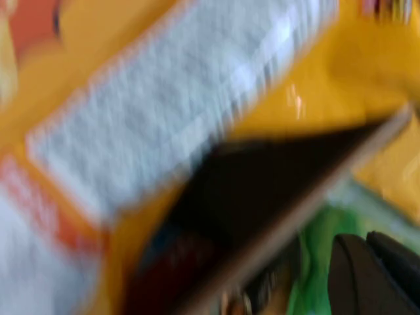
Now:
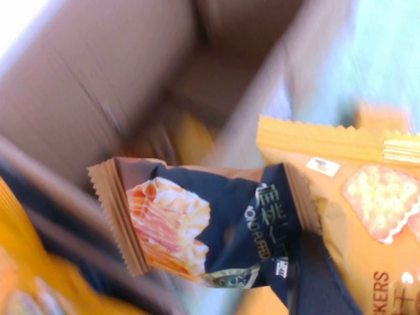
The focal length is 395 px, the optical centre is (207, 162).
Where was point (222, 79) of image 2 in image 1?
out of view
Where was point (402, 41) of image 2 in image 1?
out of view
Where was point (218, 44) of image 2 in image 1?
out of view
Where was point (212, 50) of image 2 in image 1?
out of view
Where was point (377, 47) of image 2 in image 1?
out of view
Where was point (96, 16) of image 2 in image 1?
out of view
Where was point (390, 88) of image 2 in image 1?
out of view
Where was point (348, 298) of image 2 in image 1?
on the gripper
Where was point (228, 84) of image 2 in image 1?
out of view
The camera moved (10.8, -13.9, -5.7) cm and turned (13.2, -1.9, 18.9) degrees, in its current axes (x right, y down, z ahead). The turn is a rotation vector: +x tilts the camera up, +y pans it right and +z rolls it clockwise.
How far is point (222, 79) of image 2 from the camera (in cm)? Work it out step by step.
Same point in image 1: out of view, so can't triangulate
Depth ≈ 52.2 cm
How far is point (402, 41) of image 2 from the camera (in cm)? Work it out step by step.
Same point in image 1: out of view, so can't triangulate
Depth ≈ 55.5 cm
